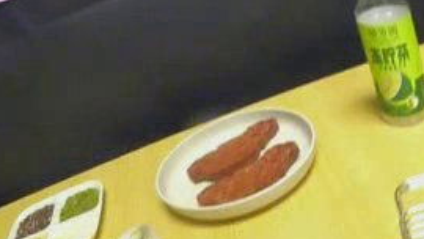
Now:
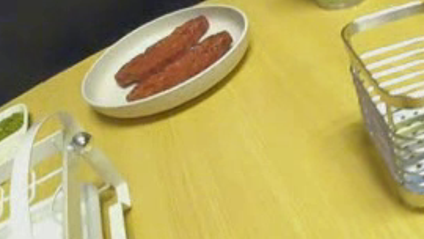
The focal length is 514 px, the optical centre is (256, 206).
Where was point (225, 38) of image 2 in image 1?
[292, 149]
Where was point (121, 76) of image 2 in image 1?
[193, 171]
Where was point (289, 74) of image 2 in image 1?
[347, 195]
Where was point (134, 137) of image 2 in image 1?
[200, 238]
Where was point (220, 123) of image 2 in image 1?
[282, 235]
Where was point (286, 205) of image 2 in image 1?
out of view
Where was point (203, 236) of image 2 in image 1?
out of view
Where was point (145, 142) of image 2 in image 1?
out of view
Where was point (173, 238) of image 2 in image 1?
out of view
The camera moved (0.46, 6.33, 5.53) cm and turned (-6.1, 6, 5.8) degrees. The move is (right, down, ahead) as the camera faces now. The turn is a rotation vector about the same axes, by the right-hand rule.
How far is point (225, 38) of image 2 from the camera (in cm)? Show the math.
Match in image 1: (292, 149)
Lens distortion: too large to triangulate
Depth by eye ≈ 52.0 cm
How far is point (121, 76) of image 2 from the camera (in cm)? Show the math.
Match in image 1: (193, 171)
Lens distortion: too large to triangulate
Depth by eye ≈ 55.8 cm
